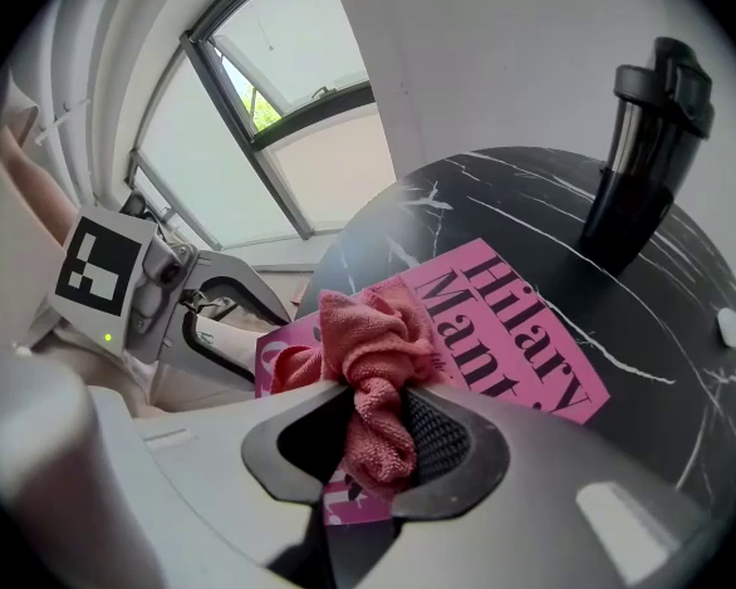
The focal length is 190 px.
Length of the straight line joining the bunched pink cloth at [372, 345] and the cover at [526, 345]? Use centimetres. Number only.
10.2
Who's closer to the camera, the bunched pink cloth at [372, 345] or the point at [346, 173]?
bunched pink cloth at [372, 345]
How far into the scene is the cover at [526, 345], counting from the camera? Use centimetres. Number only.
10.0
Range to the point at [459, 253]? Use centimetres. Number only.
16.0
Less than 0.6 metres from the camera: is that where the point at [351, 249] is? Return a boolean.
True
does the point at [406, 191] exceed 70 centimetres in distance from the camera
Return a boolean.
False
